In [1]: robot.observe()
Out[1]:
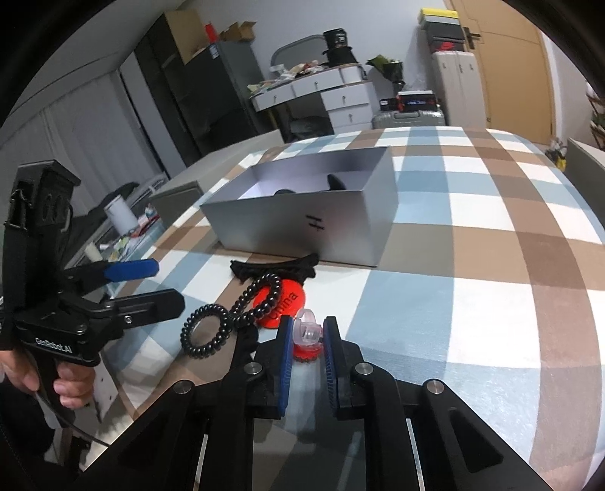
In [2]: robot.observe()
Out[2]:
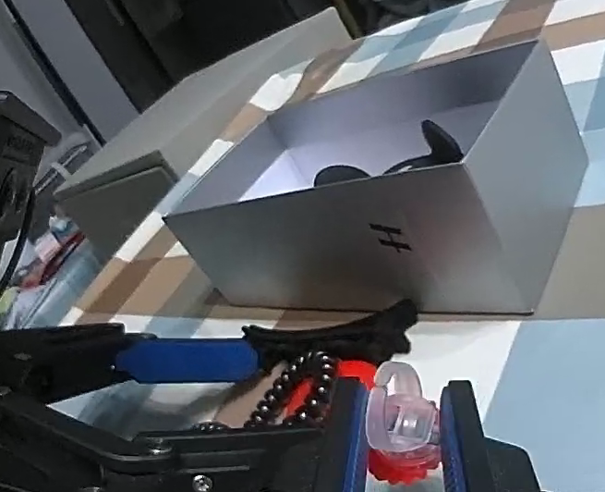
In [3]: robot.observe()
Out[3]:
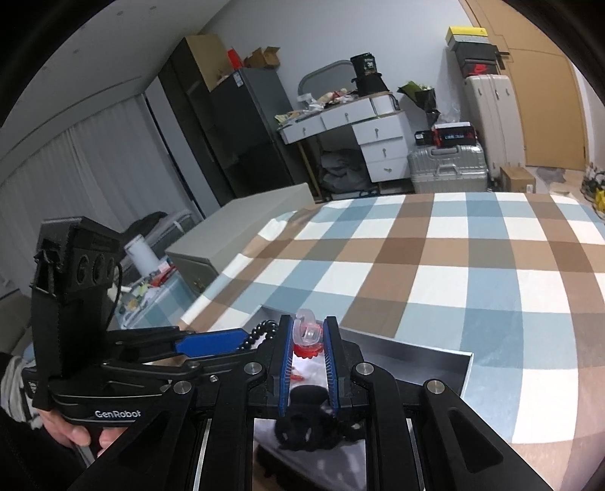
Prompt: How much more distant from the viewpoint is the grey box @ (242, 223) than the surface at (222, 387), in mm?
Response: around 477mm

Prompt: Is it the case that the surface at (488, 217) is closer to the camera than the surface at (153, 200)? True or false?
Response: true

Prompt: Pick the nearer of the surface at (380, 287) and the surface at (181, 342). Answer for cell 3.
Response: the surface at (181, 342)

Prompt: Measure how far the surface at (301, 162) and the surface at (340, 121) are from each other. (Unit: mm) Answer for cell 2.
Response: around 50mm

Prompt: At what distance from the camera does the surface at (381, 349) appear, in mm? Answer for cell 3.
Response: around 145mm

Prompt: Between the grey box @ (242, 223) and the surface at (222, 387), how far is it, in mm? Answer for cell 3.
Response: around 513mm

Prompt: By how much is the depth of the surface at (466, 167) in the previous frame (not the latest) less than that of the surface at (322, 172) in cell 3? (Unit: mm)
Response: 1776mm

